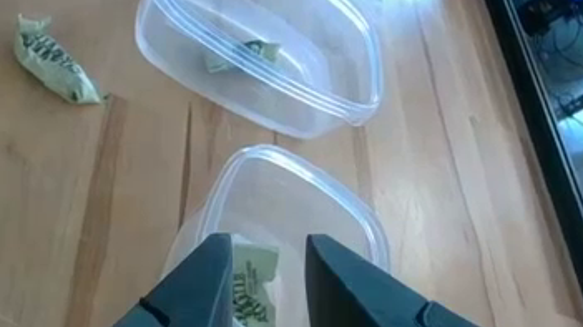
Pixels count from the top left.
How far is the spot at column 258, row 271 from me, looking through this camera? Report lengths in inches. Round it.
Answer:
9
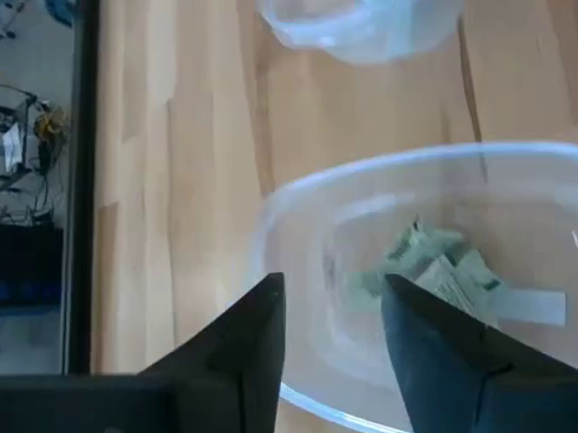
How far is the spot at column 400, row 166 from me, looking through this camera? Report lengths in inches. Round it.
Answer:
8
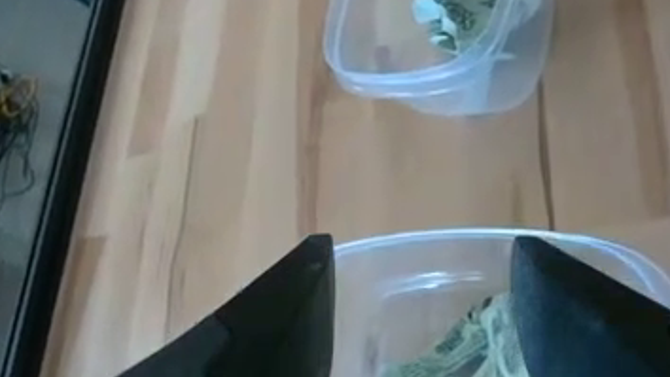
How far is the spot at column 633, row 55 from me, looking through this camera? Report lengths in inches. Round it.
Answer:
9
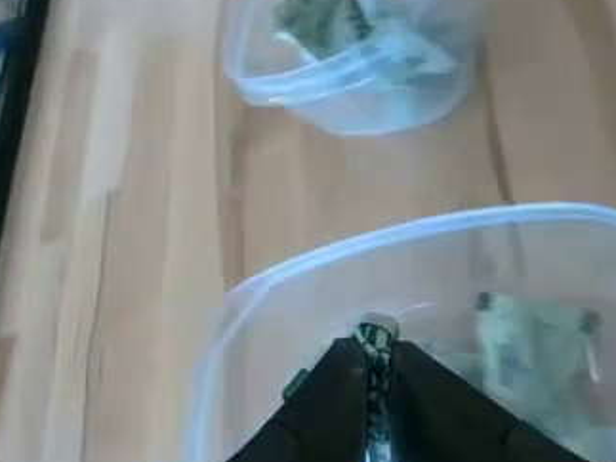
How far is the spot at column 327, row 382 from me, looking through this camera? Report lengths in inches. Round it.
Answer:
3
